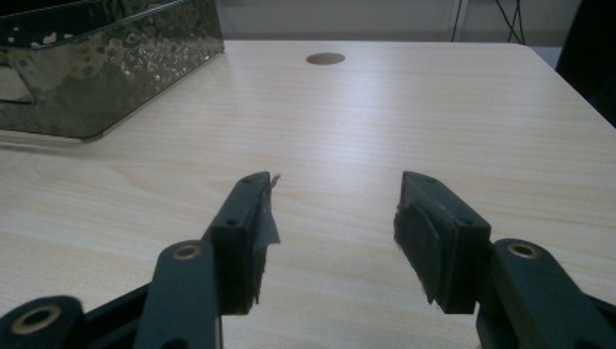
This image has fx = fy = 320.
pixel (x=464, y=23)/pixel (x=211, y=205) farther from lens - Pixel (x=464, y=23).
farther from lens, pixel (x=369, y=263) or pixel (x=334, y=322) - Pixel (x=369, y=263).
pixel (x=423, y=137) depth (from camera) - 24 cm.
